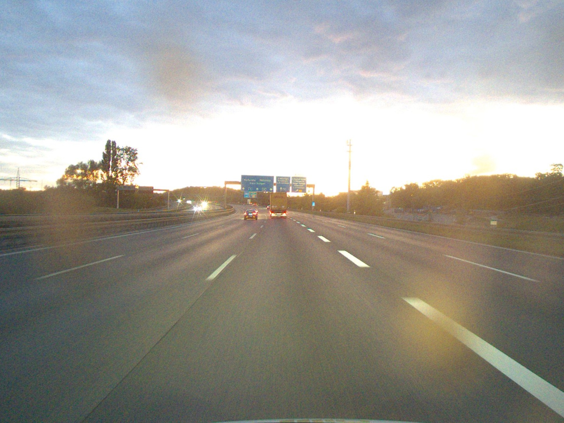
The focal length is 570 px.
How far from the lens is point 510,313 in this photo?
325 inches

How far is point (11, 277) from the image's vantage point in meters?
12.7

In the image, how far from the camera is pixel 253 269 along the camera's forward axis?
14.2 m

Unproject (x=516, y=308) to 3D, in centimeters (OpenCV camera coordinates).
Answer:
(361, 143, 872)

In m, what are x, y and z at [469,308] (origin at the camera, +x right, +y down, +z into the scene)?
(2.89, 1.43, 8.72)

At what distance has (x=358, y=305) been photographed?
896 centimetres

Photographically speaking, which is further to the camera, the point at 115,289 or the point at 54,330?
the point at 115,289

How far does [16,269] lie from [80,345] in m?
9.19

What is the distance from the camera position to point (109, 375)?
5.28 metres

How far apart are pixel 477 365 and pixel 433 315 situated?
8.60 feet

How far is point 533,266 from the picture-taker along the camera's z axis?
49.5ft

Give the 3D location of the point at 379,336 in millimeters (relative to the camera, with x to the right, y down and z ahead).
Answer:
(1172, 1439, 6855)

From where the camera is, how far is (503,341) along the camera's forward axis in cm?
655

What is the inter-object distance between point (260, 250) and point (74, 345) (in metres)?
14.3

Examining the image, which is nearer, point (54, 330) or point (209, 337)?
point (209, 337)

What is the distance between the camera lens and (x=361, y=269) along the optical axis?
14295mm

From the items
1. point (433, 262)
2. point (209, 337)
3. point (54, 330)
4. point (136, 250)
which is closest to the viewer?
point (209, 337)

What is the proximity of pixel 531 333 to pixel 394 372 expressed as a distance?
2.62 metres

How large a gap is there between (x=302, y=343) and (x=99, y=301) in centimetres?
444

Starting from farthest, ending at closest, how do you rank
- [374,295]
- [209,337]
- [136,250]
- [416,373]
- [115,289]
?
[136,250] → [115,289] → [374,295] → [209,337] → [416,373]

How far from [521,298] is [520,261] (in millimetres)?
7271

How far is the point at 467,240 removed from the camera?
26.9 metres

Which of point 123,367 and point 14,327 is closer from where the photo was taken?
point 123,367
